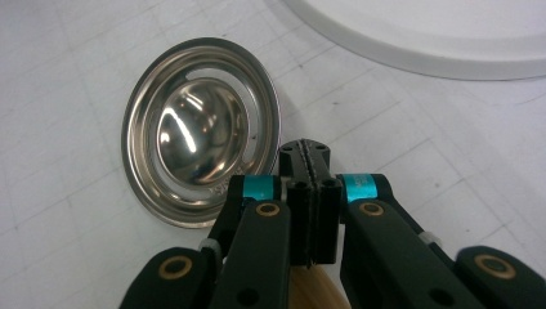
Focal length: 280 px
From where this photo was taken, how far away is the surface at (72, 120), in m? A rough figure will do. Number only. 0.13
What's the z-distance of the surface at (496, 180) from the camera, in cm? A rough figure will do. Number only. 10
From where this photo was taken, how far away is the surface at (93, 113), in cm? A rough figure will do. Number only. 13
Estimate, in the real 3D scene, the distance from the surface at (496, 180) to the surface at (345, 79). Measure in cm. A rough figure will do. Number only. 7
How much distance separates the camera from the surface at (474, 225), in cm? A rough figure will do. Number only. 10
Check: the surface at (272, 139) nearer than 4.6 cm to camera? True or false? false
